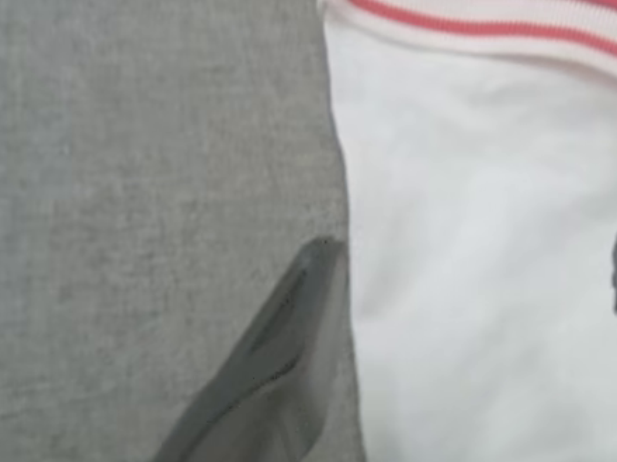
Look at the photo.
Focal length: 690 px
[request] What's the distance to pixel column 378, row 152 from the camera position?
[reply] 142 mm, roughly.
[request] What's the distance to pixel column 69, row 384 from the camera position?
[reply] 123 mm, roughly.
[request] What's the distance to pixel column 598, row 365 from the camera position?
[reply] 124 mm, roughly.
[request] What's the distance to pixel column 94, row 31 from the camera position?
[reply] 149 mm, roughly.
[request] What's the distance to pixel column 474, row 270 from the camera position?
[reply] 130 mm, roughly.
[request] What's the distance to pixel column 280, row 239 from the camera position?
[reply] 135 mm, roughly.
